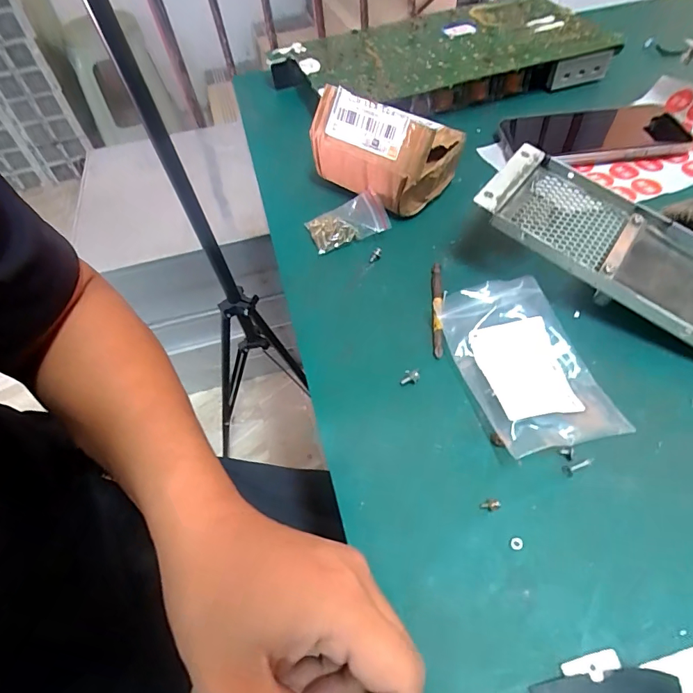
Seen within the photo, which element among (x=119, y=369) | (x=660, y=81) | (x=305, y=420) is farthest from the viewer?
(x=305, y=420)

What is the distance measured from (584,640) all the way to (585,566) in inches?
1.30

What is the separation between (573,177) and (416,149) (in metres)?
0.12

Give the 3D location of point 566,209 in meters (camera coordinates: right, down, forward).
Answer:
(0.160, -0.100, 0.322)

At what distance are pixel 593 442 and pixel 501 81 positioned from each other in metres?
0.42

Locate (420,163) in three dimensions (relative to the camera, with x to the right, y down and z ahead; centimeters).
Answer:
(5.9, -14.6, 35.1)

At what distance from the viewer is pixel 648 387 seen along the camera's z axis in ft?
0.89

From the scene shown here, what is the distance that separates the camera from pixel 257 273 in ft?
3.23

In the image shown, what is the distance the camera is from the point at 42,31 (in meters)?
1.80

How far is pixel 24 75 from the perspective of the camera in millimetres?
1812

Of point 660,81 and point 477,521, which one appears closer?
point 477,521

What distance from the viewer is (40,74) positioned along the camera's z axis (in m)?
1.82

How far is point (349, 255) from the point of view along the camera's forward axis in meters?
0.37

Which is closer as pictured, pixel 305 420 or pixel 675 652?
pixel 675 652

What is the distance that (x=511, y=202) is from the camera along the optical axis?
1.039 ft

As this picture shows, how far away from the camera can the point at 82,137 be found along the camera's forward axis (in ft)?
6.52

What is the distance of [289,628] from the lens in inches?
6.50

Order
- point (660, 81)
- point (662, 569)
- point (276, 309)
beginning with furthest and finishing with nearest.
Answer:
point (276, 309) > point (660, 81) > point (662, 569)

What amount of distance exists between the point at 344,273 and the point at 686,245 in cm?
24.5

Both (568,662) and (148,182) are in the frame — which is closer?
(568,662)

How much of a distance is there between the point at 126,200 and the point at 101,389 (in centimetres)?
105.0

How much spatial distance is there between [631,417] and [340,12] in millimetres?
1944

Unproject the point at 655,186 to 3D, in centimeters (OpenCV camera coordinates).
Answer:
(27.0, -13.9, 38.5)
